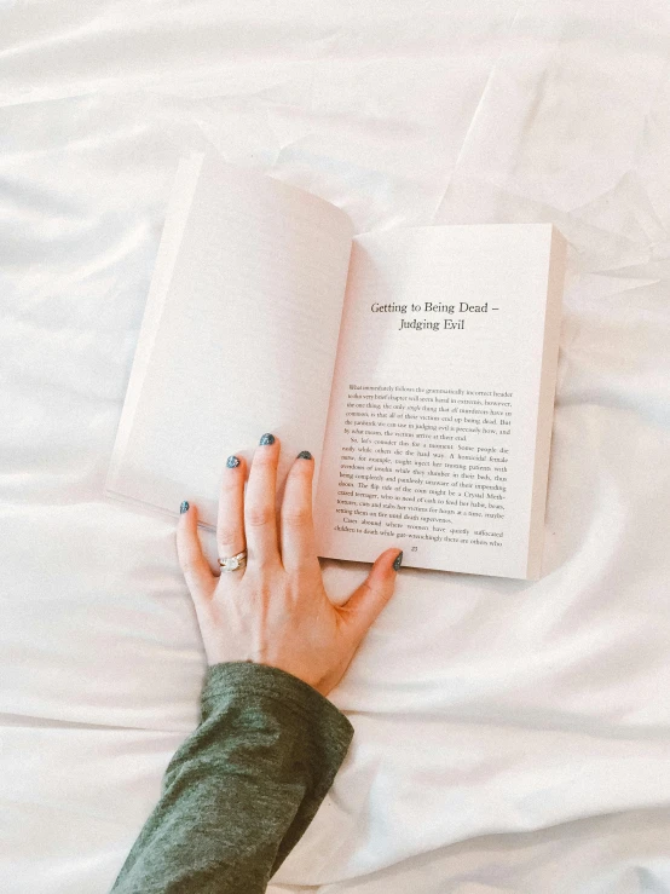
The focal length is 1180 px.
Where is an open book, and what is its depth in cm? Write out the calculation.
Pixel: (348, 371)
Edge pixels: (149, 299), (548, 444)
Apparent size = sqrt((548 - 149)^2 + (444 - 299)^2) = 425 px
Actual size: about 26.4 cm
Depth = focal length * actual size / apparent size = 1180 * 26.4 / 425 = 73.3 cm
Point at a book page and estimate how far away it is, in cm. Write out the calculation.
Pixel: (232, 336)
Edge pixels: (174, 514), (279, 184)
Apparent size = sqrt((279 - 174)^2 + (514 - 184)^2) = 346 px
Actual size: about 21.5 cm
Depth = focal length * actual size / apparent size = 1180 * 21.5 / 346 = 73.3 cm
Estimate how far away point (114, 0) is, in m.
0.82
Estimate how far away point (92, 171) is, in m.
0.79
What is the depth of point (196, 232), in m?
0.73
